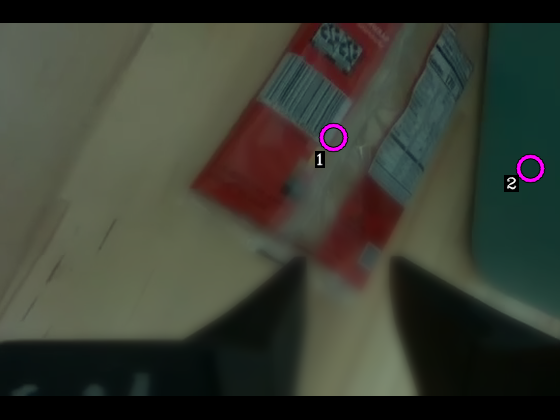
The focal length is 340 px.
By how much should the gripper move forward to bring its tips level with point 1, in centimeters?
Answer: 7.0 cm
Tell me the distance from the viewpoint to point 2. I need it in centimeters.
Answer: 17.7 cm
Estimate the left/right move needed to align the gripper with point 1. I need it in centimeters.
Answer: Left: 0.5 cm
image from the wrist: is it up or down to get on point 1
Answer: Up
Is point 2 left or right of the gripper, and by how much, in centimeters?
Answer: Right: 10.1 cm
